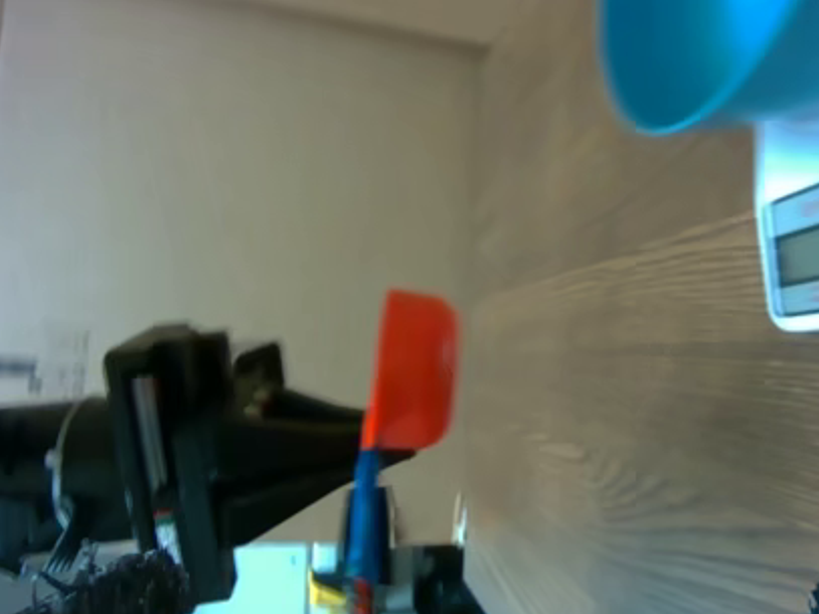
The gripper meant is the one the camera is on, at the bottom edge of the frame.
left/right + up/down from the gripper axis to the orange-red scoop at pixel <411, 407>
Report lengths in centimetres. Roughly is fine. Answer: To line the gripper up with the orange-red scoop at pixel <411, 407> in its own frame, it should move 3 cm left and 5 cm down.
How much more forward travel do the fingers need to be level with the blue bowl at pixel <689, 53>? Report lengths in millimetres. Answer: That'd be 267 mm.
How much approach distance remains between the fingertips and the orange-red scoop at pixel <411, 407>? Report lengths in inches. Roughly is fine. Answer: The orange-red scoop at pixel <411, 407> is 5 in ahead.
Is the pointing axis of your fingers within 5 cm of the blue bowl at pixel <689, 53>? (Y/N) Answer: N
